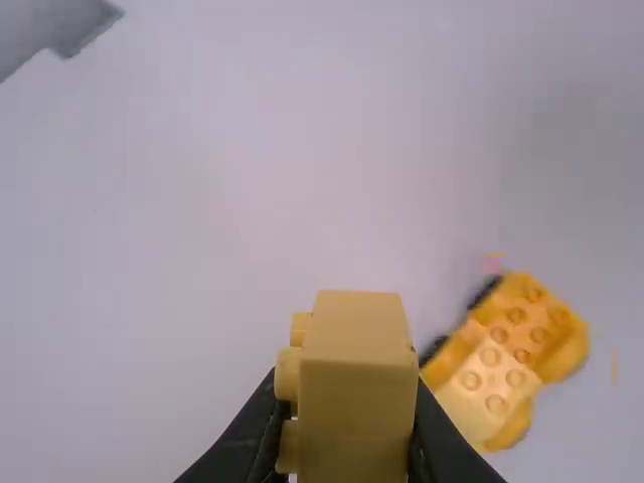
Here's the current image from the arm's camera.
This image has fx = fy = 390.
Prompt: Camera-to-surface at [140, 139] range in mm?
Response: 297

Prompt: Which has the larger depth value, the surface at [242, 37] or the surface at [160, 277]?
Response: surface at [242, 37]

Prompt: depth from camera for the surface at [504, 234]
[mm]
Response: 253

